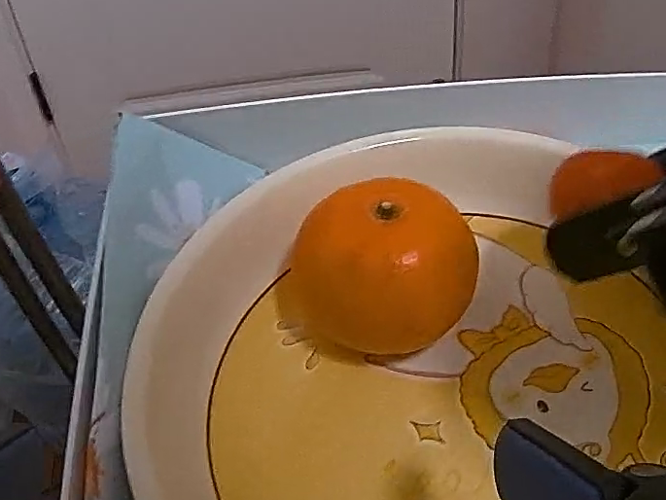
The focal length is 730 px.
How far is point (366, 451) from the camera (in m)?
0.209
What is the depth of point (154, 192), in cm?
25.0
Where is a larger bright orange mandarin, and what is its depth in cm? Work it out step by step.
Location: (382, 266)
Opposite edges: (294, 237), (473, 298)
Span in the image = sqrt((473 - 294)^2 + (298 - 237)^2) = 189 px
True span ≈ 5.8 cm
Depth = focal length * true span / span in the image = 730 * 5.8 / 189 = 22.4 cm
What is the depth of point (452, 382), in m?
0.221
